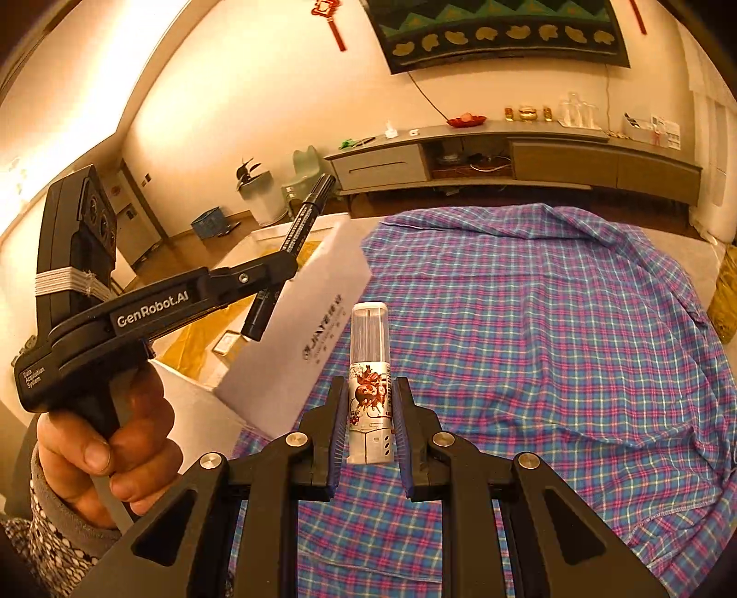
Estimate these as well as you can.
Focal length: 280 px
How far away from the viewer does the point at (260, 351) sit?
The depth is 0.9 ft.
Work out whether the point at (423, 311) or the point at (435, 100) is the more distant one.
The more distant is the point at (435, 100).
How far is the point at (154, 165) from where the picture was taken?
Approximately 9.5 ft.
